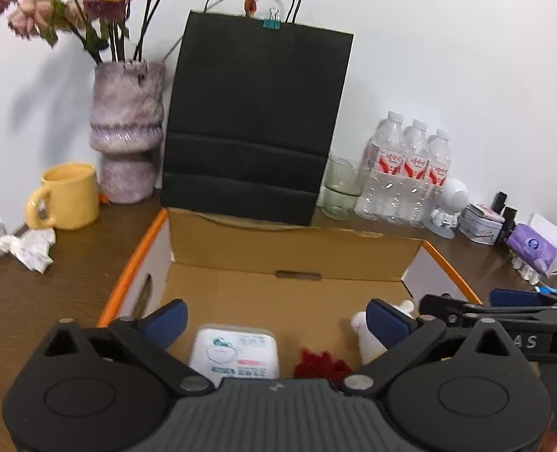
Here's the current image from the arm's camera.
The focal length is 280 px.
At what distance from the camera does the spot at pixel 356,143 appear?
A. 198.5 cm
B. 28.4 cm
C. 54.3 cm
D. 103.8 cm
C
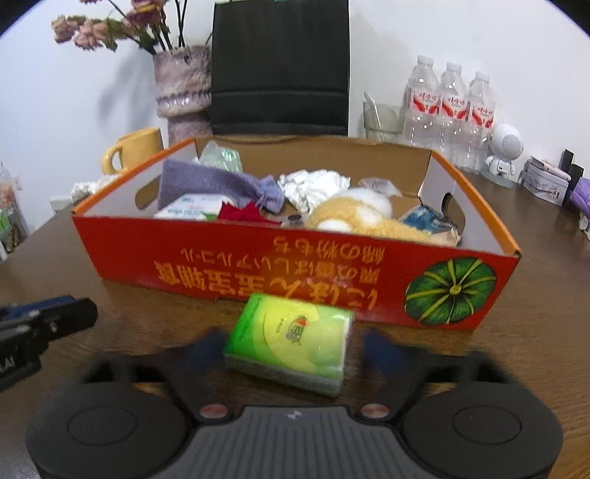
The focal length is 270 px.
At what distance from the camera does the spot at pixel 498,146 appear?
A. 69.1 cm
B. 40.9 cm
B
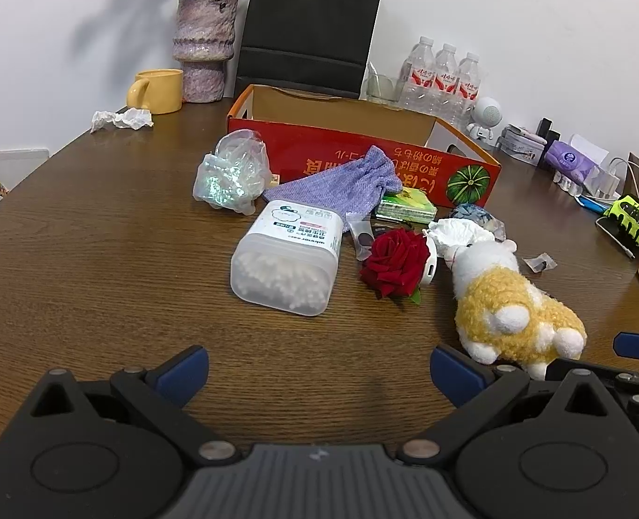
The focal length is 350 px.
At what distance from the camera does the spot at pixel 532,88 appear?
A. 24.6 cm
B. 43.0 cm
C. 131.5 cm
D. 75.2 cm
D
